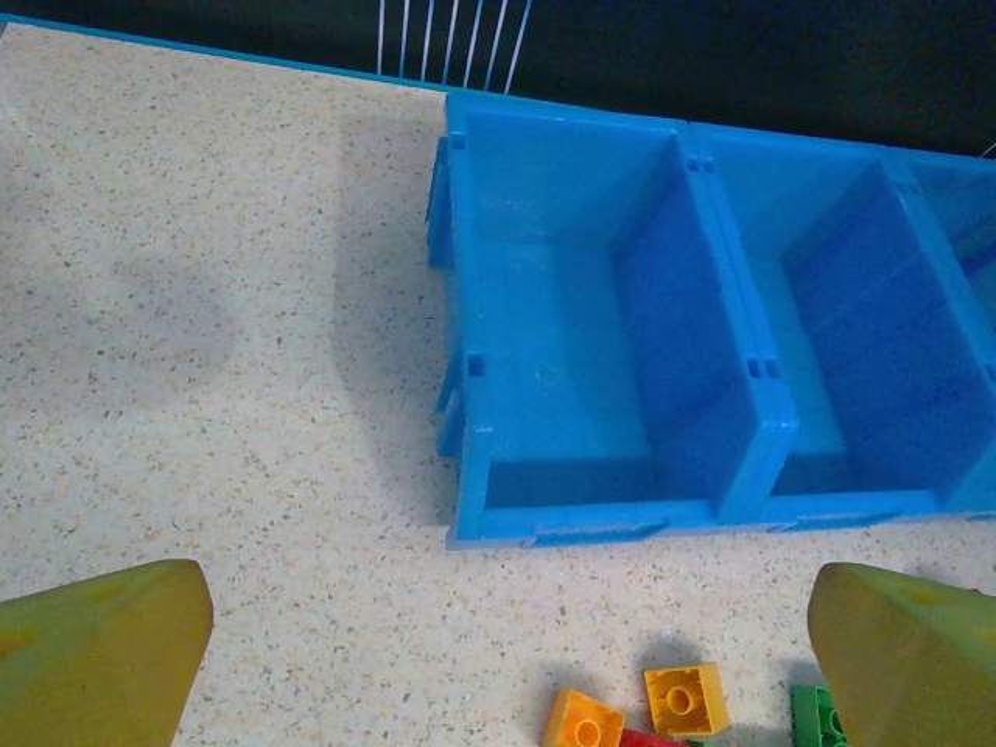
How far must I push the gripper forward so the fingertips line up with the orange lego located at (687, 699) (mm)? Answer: 140
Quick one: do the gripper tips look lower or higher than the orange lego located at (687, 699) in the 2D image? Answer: higher
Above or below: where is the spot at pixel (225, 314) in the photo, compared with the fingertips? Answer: above
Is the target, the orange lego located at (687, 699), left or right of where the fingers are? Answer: right
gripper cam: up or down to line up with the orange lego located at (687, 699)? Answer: down
